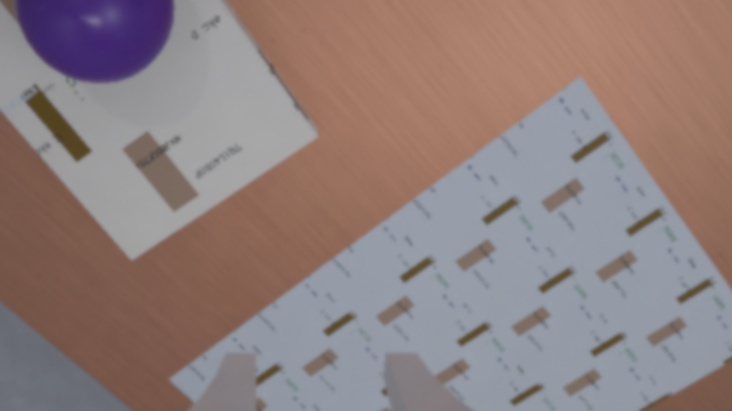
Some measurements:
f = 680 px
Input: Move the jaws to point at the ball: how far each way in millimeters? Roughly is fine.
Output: left: 75, up: 46
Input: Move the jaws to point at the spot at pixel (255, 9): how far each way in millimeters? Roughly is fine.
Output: left: 15, up: 35
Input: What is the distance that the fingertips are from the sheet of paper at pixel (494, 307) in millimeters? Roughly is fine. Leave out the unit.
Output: 311
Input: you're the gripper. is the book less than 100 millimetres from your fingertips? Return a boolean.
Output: false
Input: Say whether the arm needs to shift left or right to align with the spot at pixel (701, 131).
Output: right
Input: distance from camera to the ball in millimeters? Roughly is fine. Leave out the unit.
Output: 262
